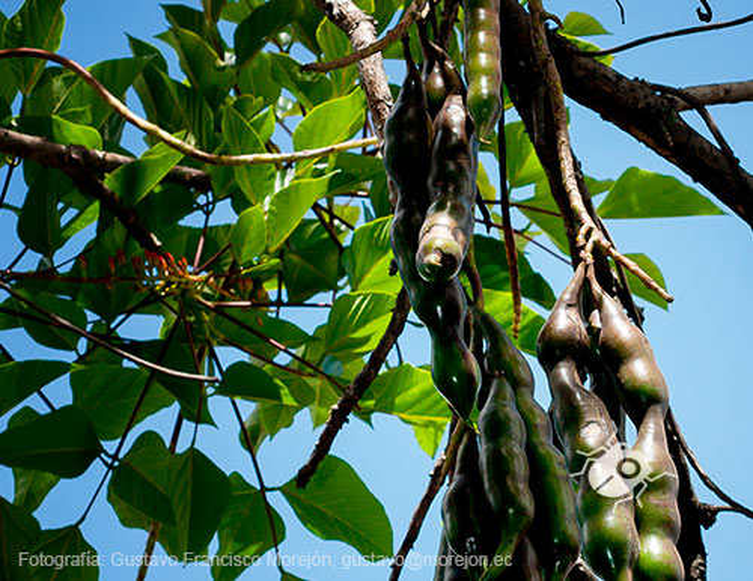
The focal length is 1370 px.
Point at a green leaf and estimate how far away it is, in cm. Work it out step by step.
Position in the image: (652, 197)
Endpoints: (607, 196), (723, 212)
Size in pixels = sqrt((723 - 607)^2 + (212 - 196)^2) = 117 px
Physical size: about 8.6 cm
Distance = focal length * physical size / size in pixels = 1370 * 8.6 / 117 = 100.7 cm
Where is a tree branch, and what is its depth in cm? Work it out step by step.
Position in the image: (356, 390)
Endpoints: (298, 486), (407, 294)
Size in pixels = sqrt((407 - 298)^2 + (486 - 294)^2) = 221 px
Physical size: about 12.1 cm
Distance = focal length * physical size / size in pixels = 1370 * 12.1 / 221 = 75.0 cm
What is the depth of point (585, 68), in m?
0.81
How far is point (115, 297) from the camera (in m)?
1.02
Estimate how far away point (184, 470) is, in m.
0.98
